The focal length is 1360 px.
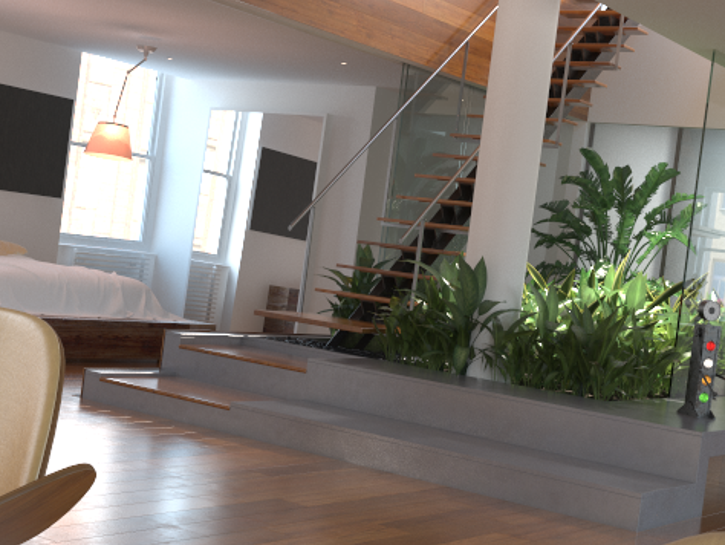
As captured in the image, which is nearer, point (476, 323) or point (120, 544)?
point (120, 544)

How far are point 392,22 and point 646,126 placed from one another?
3.27 m

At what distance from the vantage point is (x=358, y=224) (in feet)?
37.9

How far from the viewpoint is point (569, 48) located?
30.2 feet

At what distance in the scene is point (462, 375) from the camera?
7.16 m

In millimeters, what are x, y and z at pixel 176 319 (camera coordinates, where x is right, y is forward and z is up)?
(-1353, 9807, -339)

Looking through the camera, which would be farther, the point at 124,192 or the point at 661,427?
the point at 124,192

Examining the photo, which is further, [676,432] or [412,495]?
[676,432]

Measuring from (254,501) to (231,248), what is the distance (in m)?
7.30

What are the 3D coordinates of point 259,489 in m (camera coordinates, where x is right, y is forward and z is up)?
(-0.40, 5.20, -0.83)

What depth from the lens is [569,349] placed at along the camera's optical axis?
6.84m

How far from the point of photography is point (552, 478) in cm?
559

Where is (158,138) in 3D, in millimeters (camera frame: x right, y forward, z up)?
(-1935, 12753, 1268)

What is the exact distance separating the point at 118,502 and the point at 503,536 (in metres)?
1.39

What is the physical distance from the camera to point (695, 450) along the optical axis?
5.88 meters

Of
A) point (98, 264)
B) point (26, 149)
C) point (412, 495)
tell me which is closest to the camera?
point (412, 495)

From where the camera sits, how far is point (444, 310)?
7375mm

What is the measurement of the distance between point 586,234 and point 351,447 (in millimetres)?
4544

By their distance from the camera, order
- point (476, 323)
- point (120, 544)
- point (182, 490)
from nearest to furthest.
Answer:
point (120, 544)
point (182, 490)
point (476, 323)

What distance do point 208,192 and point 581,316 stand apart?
5.85 metres

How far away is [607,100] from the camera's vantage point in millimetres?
11495

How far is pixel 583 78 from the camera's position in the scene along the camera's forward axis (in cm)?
1005

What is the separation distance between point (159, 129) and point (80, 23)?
295 cm
